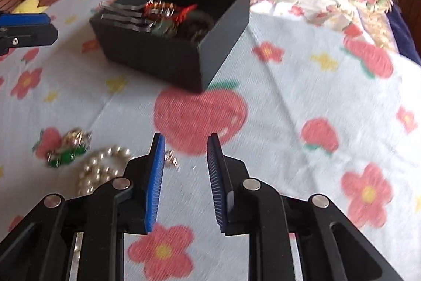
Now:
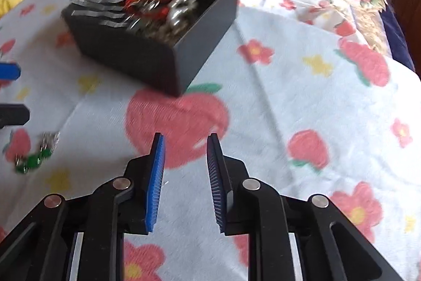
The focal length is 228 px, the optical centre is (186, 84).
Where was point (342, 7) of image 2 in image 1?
[349, 10]
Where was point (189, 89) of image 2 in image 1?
[210, 86]
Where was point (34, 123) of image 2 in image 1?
[64, 122]
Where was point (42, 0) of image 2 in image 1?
[62, 11]
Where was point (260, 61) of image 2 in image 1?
[272, 60]
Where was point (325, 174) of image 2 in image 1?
[337, 156]
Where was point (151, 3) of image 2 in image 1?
[167, 10]
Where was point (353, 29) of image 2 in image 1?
[361, 30]
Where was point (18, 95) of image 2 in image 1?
[46, 98]
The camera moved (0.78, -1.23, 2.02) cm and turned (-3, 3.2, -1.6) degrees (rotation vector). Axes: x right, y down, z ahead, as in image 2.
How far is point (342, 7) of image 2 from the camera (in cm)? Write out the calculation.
Match in image 1: (349, 10)
Lens distortion: too large to triangulate
Estimated depth ≈ 78.5 cm
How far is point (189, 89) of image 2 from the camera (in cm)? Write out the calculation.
Match in image 1: (210, 86)
Lens distortion: small
With the camera's turn undone = (210, 86) rotated by (3, -3.2, 1.6) degrees = (197, 75)
Disparity in y = 75 − 89 = -14 px
Pixels from centre = 75 − 84 = -9 px
Depth = (focal length × move down − pixels from centre × move ahead) ÷ disparity = (228 × (-1.23) − (-9) × 2.02) ÷ (-14) = (-280.44 − (-18.18)) ÷ (-14) = -262.26 ÷ (-14) = 18.7 cm
